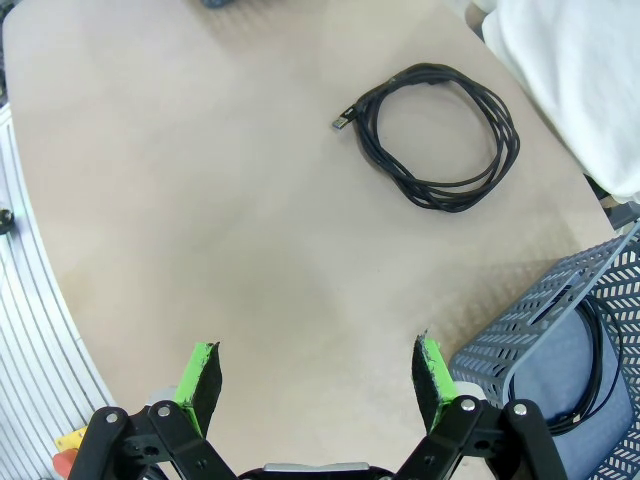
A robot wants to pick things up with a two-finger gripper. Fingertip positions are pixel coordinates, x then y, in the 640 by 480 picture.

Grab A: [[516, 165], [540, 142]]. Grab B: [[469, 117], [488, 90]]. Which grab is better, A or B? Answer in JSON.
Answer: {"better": "B", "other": "finger_hits_object"}

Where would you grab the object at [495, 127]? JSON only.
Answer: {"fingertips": [[383, 184], [404, 161]]}

